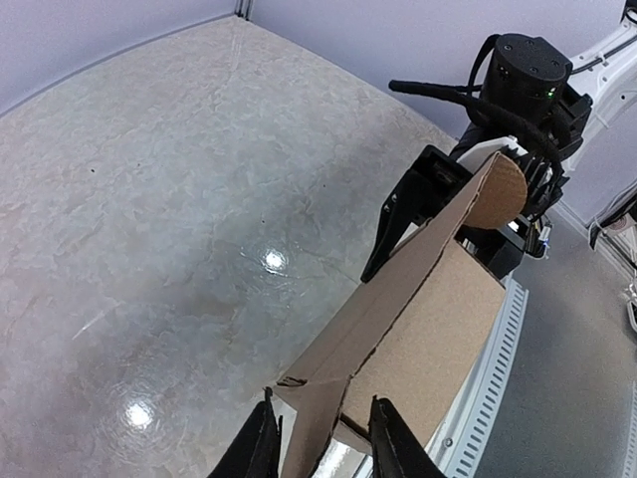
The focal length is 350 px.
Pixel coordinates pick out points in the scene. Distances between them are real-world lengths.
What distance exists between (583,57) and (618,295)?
1.910ft

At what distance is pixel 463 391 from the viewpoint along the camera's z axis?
14.18 inches

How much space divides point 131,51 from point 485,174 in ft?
2.265

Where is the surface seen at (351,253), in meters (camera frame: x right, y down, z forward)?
(0.039, 0.017, 0.428)

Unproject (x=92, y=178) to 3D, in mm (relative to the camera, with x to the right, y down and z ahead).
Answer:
(-289, -77, 378)

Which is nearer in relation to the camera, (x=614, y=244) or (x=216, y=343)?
(x=216, y=343)

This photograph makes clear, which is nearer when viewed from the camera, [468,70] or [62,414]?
[62,414]

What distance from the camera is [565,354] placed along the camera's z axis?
0.434 metres

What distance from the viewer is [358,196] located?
0.486m

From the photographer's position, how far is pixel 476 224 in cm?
17.7

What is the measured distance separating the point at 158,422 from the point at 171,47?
65.2cm

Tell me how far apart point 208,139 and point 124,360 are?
1.035ft

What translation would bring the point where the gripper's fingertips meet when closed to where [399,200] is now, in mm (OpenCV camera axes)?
(51, -76, 131)

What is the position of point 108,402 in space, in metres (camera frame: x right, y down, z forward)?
(-0.193, 0.149, 0.257)

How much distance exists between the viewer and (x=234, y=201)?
1.382 ft

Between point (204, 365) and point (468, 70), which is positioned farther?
point (468, 70)

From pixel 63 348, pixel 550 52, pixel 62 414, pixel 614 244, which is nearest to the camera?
pixel 550 52

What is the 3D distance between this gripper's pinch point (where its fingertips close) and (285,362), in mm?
249

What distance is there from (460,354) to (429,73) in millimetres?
679

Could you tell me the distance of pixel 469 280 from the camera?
0.536ft

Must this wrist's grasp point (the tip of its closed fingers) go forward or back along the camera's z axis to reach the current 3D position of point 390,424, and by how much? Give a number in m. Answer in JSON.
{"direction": "back", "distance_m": 0.019}

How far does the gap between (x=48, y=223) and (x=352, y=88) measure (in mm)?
581

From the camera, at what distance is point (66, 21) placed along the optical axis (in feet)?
1.341

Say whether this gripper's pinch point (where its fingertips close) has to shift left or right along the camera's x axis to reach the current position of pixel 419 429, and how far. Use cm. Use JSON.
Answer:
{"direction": "right", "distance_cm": 4.0}

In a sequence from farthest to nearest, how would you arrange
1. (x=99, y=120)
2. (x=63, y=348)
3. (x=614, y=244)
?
(x=614, y=244) > (x=99, y=120) > (x=63, y=348)

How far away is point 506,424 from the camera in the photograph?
347 millimetres

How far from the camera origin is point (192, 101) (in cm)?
50.8
